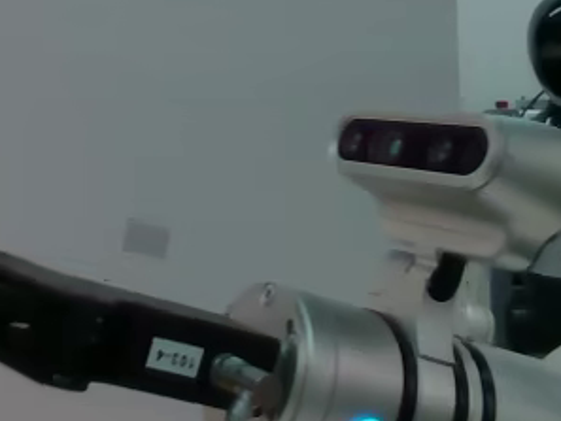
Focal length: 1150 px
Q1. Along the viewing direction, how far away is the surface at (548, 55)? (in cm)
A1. ~215.1 centimetres.

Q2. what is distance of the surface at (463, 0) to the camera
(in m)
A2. ~2.610 metres.

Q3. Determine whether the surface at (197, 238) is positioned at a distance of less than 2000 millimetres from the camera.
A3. Yes.

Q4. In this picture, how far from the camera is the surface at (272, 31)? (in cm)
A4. ~75.1 centimetres.

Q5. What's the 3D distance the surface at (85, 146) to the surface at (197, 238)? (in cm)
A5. ~9.9 centimetres.

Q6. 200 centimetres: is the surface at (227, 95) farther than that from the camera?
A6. No.

